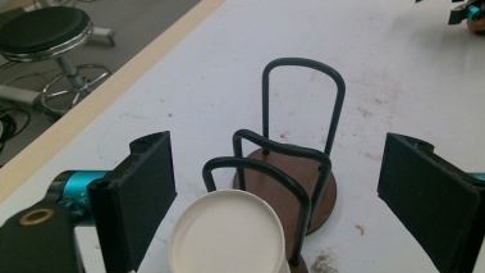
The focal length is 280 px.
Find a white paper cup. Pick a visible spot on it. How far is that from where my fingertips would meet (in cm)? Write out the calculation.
Where the fingertips would meet: pixel (277, 160), depth ≈ 11.2 cm
White paper cup: pixel (228, 263), depth ≈ 12.4 cm
Forward = object depth − fingertip depth = 12.4 − 11.2 = 1.2 cm
Right of the fingertips ≈ -2.1 cm
Down from the fingertips ≈ 4.7 cm
Straight-line distance = √(forward² + right² + down²) = √(1.2² + (-2.1)² + 4.7²) = 5.3 cm
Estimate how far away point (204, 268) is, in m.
0.123
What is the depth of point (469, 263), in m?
0.068
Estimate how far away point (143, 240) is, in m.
0.079
